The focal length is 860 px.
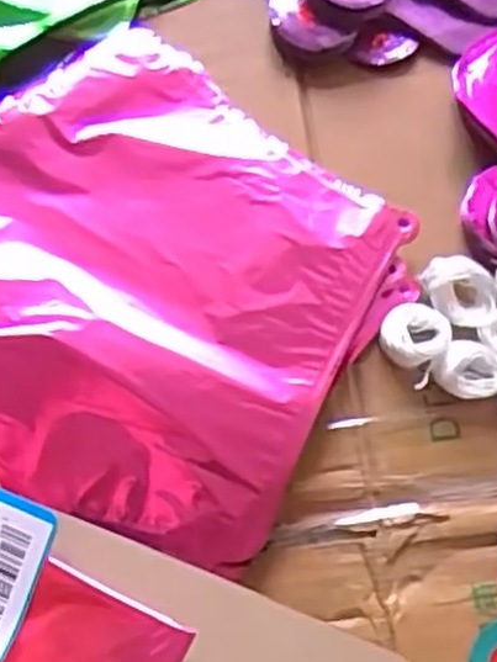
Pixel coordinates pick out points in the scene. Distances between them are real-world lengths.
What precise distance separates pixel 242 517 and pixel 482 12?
27.4cm

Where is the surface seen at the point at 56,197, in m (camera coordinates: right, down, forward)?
(-0.086, -0.059, 0.384)

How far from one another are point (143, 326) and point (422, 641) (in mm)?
165

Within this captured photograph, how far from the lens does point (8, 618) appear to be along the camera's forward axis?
278mm

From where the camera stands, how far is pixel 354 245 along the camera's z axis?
0.37 meters

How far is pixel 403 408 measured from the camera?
0.37 m

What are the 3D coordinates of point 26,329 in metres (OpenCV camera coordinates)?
(-0.091, 0.000, 0.350)

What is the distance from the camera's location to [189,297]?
1.189 feet

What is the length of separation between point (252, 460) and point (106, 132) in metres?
0.17

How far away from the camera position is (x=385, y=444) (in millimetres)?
361

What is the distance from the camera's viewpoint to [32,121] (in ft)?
1.29

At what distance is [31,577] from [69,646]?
28 millimetres

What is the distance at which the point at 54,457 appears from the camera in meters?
0.34

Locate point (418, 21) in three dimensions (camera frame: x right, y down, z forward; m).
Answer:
(0.082, -0.150, 0.427)

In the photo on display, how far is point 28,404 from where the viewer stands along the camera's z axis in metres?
0.34

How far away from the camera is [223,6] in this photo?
0.44m
